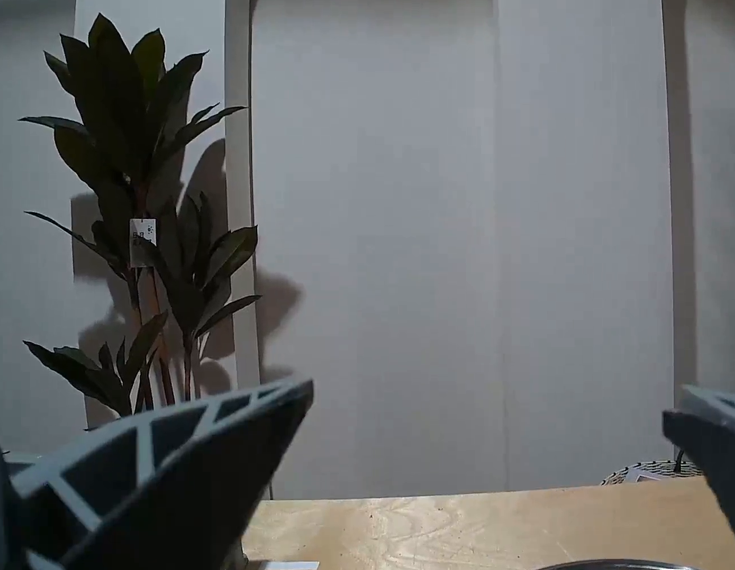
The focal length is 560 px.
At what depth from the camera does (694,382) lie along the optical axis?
5.494ft

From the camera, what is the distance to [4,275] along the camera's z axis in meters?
1.98

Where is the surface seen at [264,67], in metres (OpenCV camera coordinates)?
(-0.348, -0.691, 1.789)

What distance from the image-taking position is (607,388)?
155.0 centimetres

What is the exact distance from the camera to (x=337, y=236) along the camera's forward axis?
1809 mm

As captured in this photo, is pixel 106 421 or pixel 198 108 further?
pixel 106 421

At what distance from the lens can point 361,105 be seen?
1753 millimetres

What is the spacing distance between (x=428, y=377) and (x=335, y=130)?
84.5 cm

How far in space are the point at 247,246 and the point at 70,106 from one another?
873 millimetres

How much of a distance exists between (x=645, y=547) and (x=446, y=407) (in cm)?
144.6

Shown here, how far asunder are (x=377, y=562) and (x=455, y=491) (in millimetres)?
1521

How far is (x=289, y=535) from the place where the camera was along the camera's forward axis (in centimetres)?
46.8

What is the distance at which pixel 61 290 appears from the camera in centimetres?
193.8

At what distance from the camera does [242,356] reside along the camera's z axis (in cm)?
174.9

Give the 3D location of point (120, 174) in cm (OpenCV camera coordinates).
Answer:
(-65.7, -28.4, 151.7)

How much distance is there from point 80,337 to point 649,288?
169.8 centimetres

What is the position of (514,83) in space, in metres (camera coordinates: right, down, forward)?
(0.401, -0.575, 1.496)

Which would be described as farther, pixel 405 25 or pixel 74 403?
pixel 74 403

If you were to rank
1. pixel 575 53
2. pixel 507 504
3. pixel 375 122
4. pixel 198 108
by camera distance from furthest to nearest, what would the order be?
pixel 375 122
pixel 198 108
pixel 575 53
pixel 507 504

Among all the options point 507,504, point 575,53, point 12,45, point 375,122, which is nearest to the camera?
point 507,504

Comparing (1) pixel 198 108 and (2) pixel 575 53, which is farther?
(1) pixel 198 108

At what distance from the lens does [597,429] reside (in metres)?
1.57

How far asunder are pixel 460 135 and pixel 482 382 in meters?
0.80
